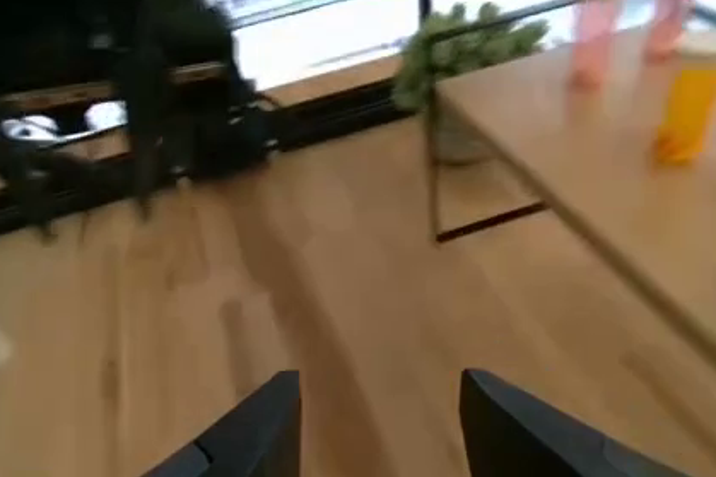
Q1. Suppose the pink bottle @ (597, 14) stays put and the gripper edges right from the camera's view. Does the gap between them shrink?
A1. Yes

Q2. With x increasing rightward, is the step dx from the image centre to the pink bottle @ (597, 14) positive?
A2. Yes

